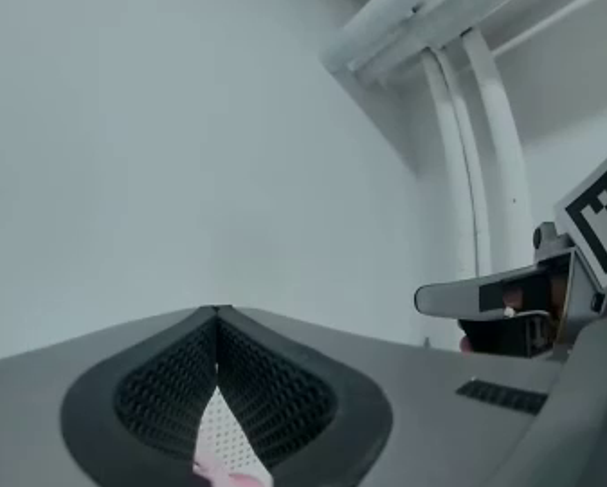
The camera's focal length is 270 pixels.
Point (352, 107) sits 112.3 centimetres from the camera.
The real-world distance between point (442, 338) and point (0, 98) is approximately 191.4 centimetres.
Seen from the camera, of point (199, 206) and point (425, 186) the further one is point (425, 186).
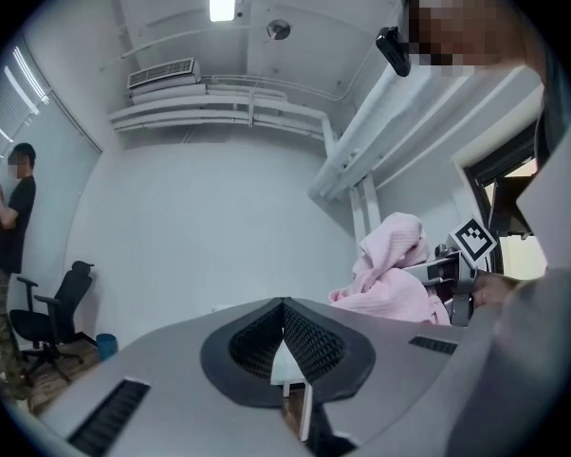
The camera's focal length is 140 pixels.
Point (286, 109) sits 122.4 centimetres from the camera.
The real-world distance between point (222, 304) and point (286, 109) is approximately 196.2 centimetres.
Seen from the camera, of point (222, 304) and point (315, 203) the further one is point (315, 203).
